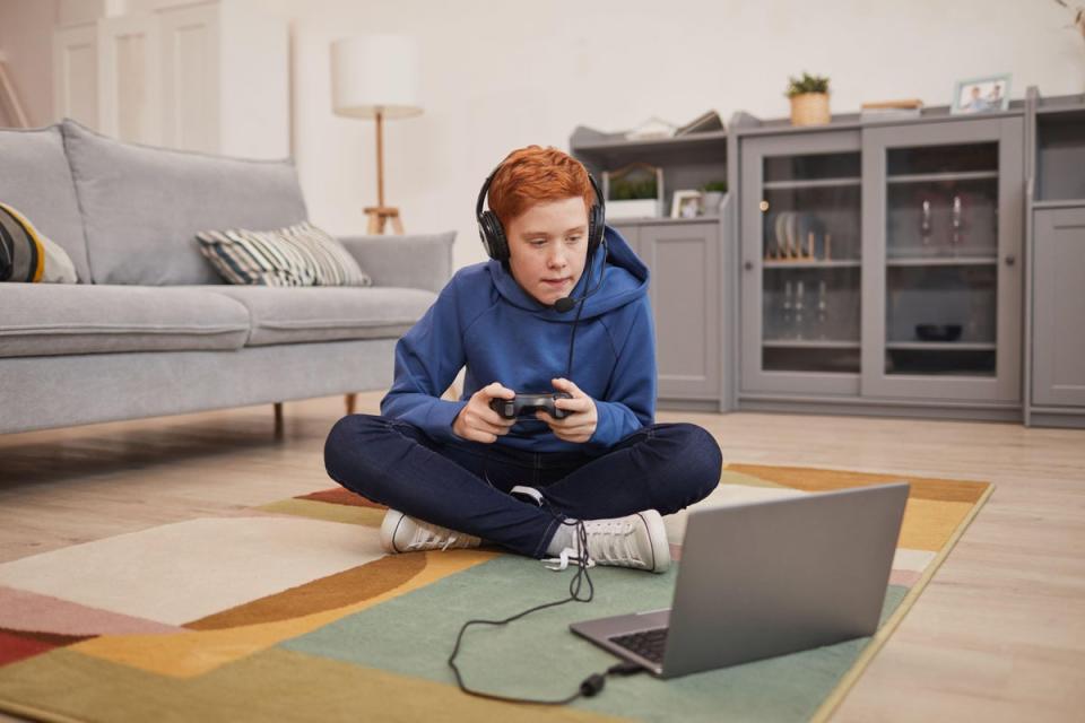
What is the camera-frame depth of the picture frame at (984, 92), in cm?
360.9
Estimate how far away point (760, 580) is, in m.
1.075
